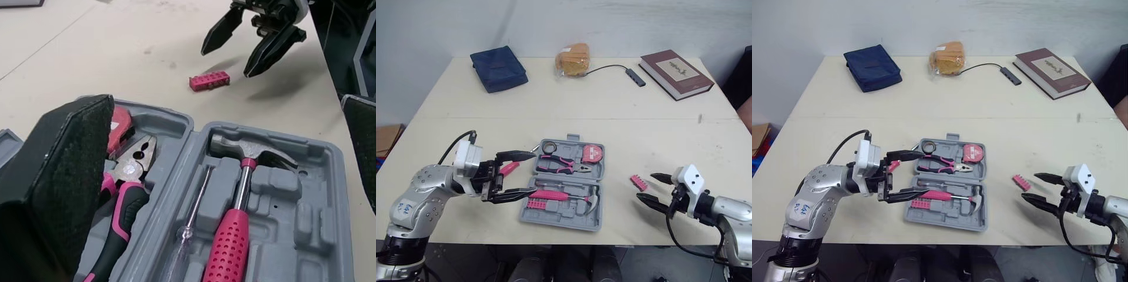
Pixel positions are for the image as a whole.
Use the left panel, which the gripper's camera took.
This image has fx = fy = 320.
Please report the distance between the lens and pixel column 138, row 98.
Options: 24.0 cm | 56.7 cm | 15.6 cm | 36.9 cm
36.9 cm
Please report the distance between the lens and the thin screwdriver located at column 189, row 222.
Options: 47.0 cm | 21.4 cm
21.4 cm
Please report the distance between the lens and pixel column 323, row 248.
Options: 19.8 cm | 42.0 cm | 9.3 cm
19.8 cm
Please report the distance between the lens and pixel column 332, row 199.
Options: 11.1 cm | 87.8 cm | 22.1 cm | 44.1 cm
22.1 cm
